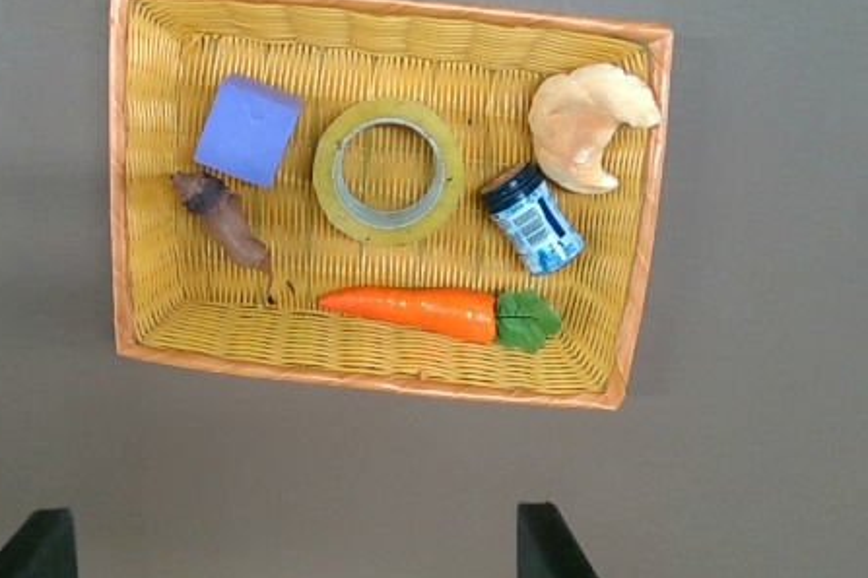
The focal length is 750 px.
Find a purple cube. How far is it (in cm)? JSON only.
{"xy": [251, 123], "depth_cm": 53.3}
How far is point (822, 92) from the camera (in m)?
0.571
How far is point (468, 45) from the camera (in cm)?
55.0
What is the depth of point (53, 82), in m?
0.601
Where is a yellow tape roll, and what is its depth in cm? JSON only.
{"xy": [406, 225], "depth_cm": 57.1}
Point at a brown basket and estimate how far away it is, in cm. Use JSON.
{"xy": [191, 309], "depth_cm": 61.4}
